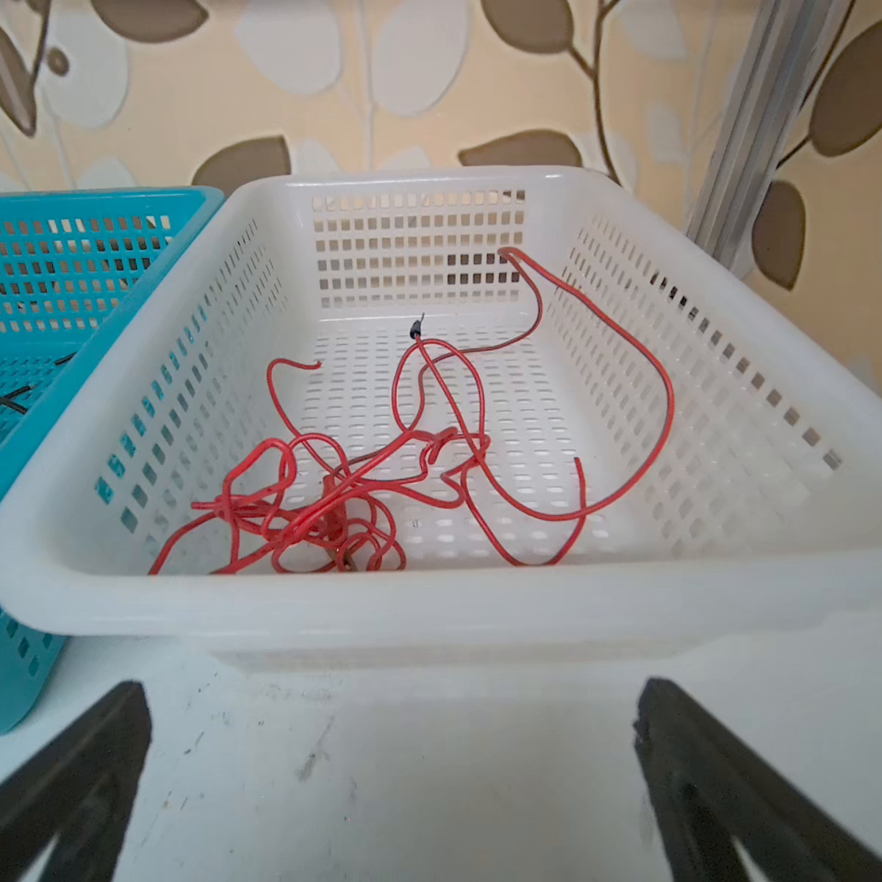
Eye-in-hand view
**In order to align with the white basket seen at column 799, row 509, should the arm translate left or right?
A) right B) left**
A)

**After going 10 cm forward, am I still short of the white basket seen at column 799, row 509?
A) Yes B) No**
B)

